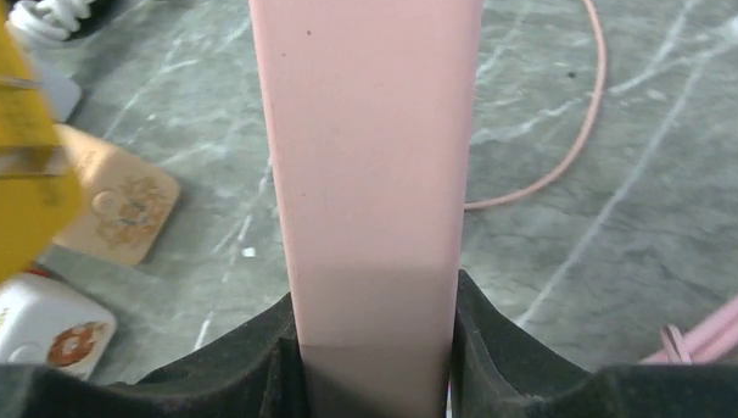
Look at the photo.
Please report the distance between the lens and the pink socket strip at (368, 106). Give it in cm. Just the number.
6.8

Seen from the camera, which is farther off, the spot at (572, 256) or the spot at (160, 12)?
spot at (160, 12)

Report the depth value at the spot at (78, 224). Give it in cm. Just the number.
27.6

The spot at (490, 104) and the spot at (344, 77): which of them is farther from the lens?
spot at (490, 104)

